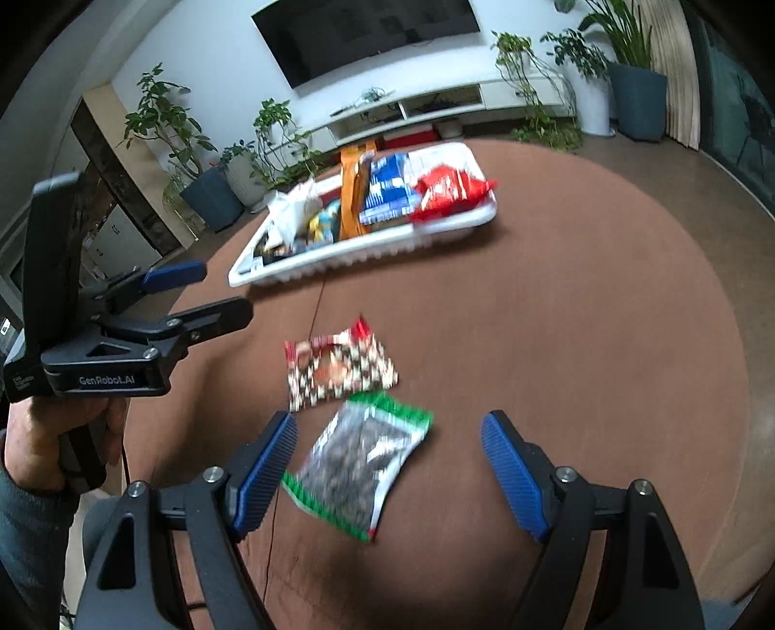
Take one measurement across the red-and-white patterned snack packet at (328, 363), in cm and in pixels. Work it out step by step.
Physical size ~ 6.4 cm
Edges: (287, 374), (385, 350)
Size in the image = sqrt((385 - 287)**2 + (374 - 350)**2) = 101 px
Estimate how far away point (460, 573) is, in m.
0.092
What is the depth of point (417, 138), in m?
1.593
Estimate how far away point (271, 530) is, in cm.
12.9
